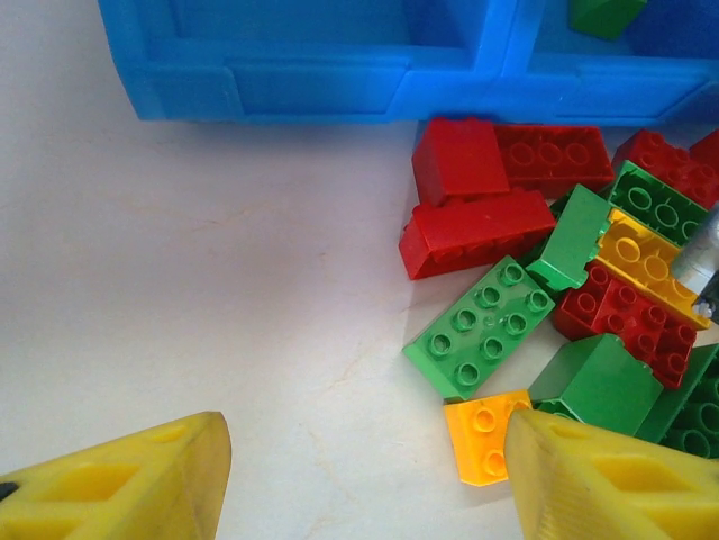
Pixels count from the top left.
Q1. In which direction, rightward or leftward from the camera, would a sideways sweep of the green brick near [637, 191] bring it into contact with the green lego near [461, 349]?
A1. leftward

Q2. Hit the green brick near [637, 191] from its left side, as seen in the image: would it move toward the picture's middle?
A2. no

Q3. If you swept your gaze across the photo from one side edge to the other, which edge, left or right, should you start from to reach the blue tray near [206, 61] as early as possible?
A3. left

